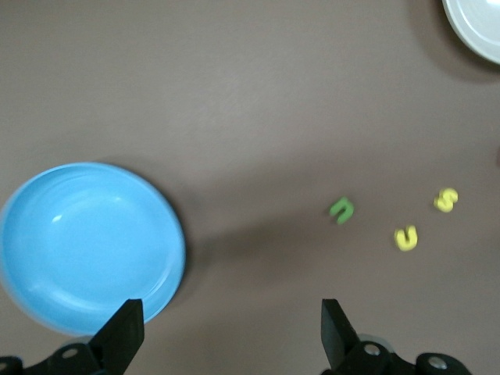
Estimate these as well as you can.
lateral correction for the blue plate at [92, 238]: Left 17.3 cm
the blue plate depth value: 34.5 cm
